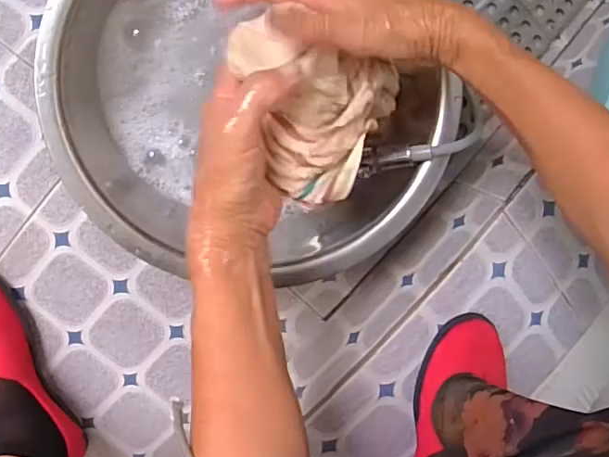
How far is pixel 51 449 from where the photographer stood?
466 mm

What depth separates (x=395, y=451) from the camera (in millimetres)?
519

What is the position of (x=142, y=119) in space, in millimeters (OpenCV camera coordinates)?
(-135, -96, 468)

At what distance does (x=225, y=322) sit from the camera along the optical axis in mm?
331

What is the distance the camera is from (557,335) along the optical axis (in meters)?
0.538

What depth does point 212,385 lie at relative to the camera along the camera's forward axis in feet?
1.065

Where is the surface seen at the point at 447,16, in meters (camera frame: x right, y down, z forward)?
(0.093, -0.131, 0.330)

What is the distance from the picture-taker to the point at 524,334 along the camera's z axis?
0.521 meters

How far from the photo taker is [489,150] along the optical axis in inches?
22.11

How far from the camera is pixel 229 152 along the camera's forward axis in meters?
0.317

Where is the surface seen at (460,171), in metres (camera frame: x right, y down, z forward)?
(0.164, -0.062, 0.580)

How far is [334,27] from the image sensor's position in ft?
1.062
